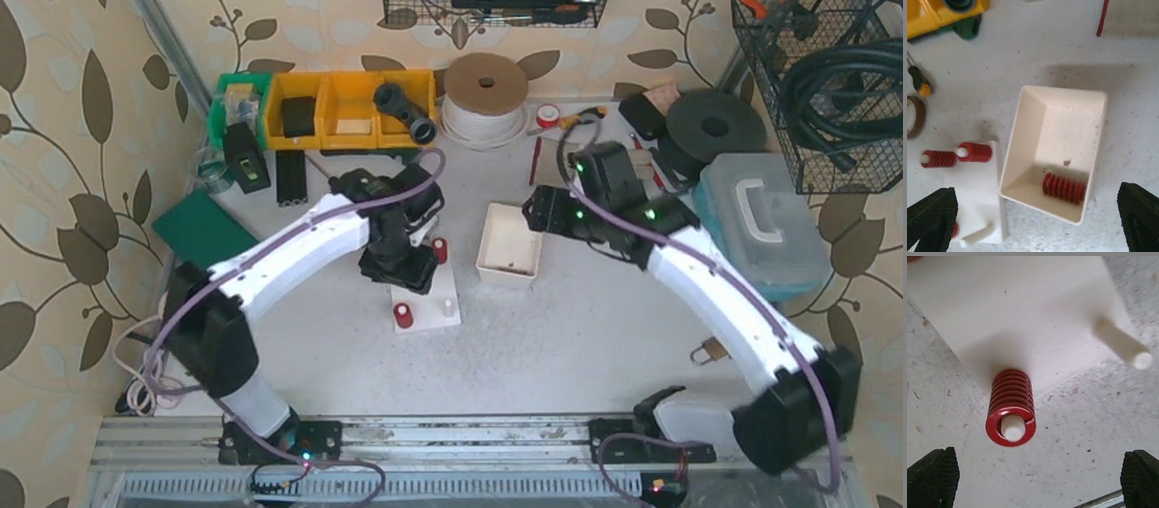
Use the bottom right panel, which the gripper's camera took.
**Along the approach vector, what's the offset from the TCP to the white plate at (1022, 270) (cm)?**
11.5

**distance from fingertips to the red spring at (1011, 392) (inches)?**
3.0

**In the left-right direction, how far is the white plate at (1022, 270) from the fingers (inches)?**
left 0.5

